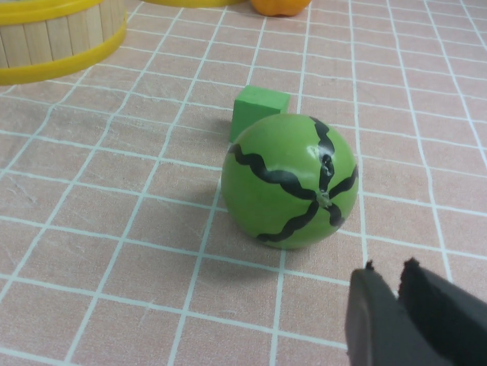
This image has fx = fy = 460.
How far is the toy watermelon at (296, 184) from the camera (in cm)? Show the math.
Actual size ≈ 7.2 cm
Endpoints: (231, 146), (348, 214)
Size in the image = √((348 - 231)² + (214 - 146)²) = 135 px
Depth = focal length × actual size / size in the image = 460 × 7.2 / 135 = 24.5 cm
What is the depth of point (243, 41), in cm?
48.2
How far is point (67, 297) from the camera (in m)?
0.252
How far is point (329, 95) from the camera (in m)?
0.408
